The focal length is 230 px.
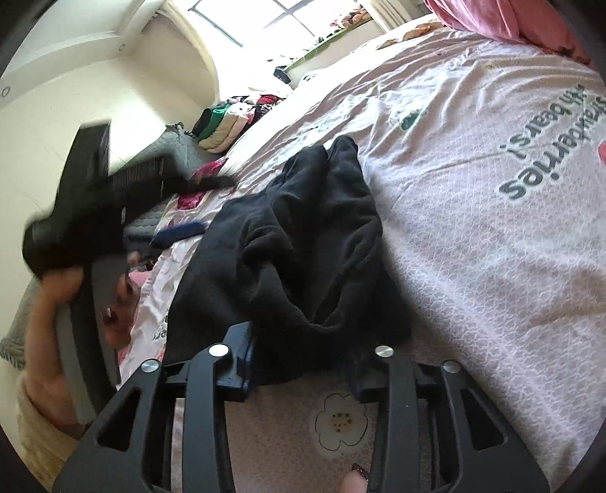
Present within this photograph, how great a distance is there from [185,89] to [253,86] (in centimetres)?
111.2

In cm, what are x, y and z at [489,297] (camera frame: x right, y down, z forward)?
(7.5, 1.9, 6.9)

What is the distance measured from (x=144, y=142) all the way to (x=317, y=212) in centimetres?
220.1

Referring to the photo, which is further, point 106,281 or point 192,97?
point 192,97

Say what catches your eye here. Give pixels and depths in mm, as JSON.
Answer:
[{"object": "black fleece garment", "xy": [303, 243], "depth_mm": 134}]

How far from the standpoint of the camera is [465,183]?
117mm

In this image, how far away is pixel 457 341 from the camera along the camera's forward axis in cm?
6.7

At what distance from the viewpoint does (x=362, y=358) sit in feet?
0.256

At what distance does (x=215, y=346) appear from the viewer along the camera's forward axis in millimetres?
80

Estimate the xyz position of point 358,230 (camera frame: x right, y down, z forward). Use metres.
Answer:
(0.030, -0.010, 0.121)

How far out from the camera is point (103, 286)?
10.9 centimetres

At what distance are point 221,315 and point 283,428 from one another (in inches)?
3.07

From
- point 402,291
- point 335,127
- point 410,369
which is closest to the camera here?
point 410,369

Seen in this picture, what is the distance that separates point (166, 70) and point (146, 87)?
456mm

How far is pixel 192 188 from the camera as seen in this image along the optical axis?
0.466 ft

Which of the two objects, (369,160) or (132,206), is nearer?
(132,206)

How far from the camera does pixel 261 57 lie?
6.999ft

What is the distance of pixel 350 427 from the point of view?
0.083 meters
